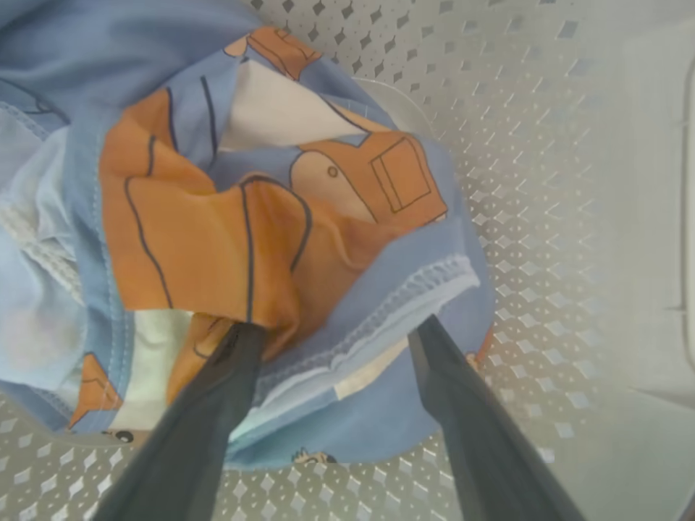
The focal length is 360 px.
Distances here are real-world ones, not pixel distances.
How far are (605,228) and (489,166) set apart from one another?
0.333ft

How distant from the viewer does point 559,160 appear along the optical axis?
9.10 inches

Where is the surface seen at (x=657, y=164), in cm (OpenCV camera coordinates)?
(22.7, -7.0, 25.3)

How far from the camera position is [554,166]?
0.231 meters

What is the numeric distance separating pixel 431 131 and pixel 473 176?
3.8 centimetres

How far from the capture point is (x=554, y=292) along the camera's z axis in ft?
0.762

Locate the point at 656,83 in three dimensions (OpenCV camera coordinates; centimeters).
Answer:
(22.4, -12.8, 24.6)

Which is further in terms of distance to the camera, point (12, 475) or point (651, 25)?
point (651, 25)

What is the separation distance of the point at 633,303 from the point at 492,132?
6.34 inches

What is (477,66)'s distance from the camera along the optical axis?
0.692 ft

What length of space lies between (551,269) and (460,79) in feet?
0.444

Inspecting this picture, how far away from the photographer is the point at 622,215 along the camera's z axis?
0.813ft

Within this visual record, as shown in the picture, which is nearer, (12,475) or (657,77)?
(12,475)

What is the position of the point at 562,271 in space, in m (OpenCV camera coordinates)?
(0.143, 0.008, 0.237)

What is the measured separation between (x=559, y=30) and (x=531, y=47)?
0.083ft

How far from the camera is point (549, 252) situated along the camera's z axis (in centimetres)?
23.4

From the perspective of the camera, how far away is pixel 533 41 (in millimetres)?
218

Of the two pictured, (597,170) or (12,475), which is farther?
(597,170)

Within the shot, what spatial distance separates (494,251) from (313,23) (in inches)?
6.64

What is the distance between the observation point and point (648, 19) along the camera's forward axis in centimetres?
24.0

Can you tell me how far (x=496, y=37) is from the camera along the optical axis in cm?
21.1
